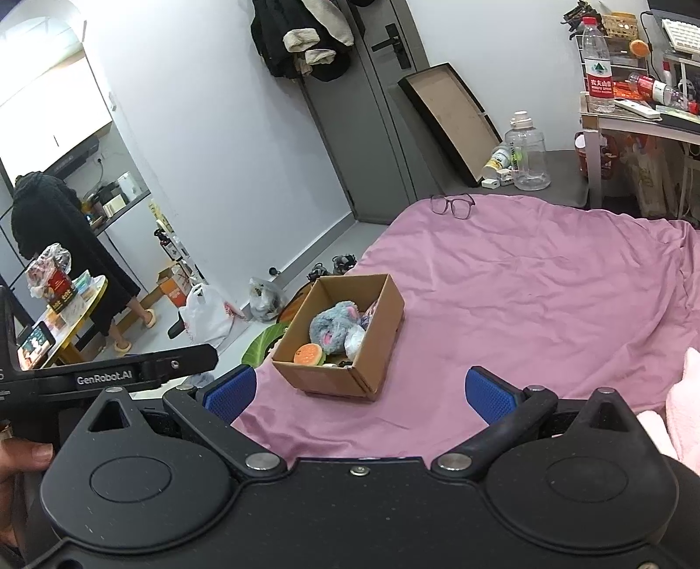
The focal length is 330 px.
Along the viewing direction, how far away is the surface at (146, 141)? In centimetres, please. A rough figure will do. 109
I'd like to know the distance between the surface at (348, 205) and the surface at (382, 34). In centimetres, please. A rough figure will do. 109
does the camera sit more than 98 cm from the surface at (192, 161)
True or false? True.
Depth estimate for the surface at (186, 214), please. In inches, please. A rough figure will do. 53
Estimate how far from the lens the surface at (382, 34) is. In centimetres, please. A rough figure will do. 108
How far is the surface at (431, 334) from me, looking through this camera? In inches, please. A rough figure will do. 22
